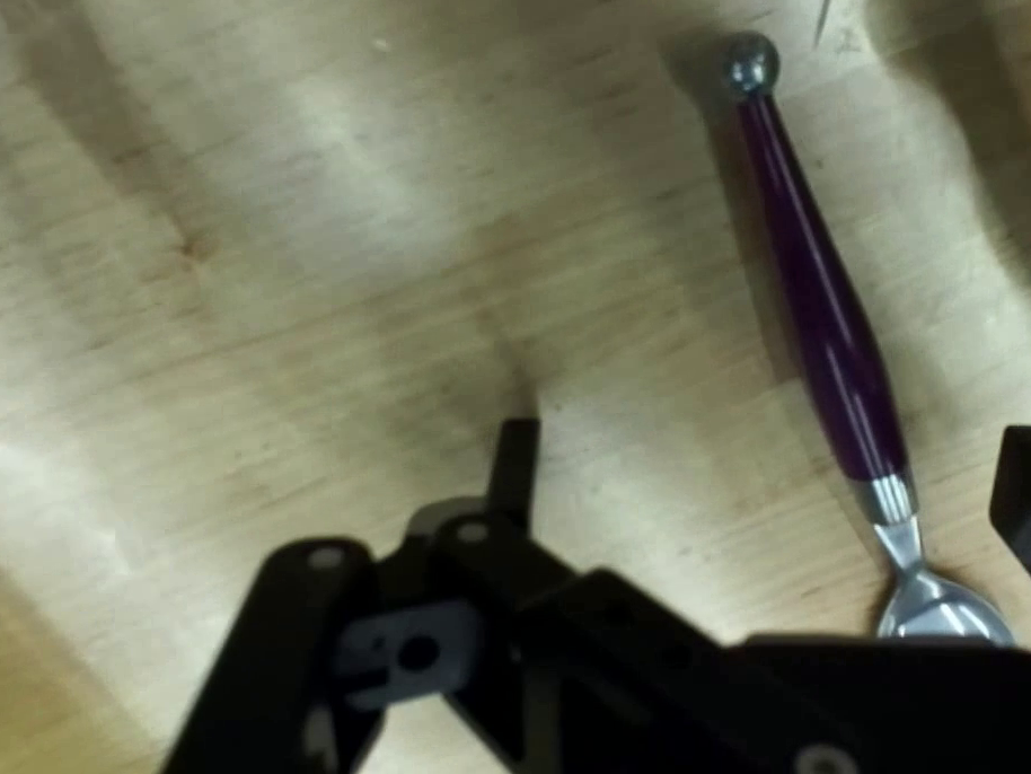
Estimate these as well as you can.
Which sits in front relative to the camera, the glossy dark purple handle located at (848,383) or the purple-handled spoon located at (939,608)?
glossy dark purple handle
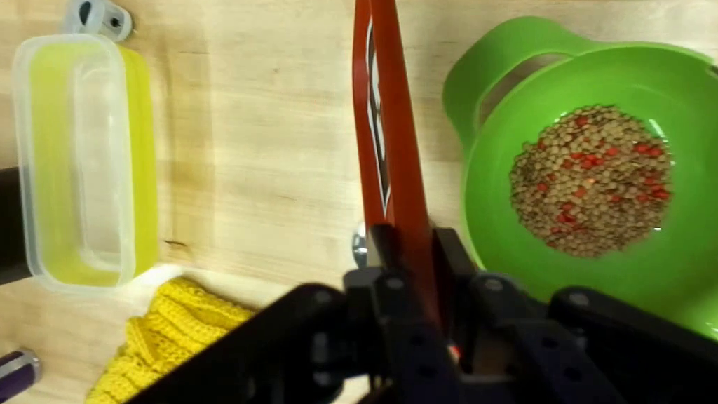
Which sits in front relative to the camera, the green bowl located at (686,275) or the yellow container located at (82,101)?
green bowl
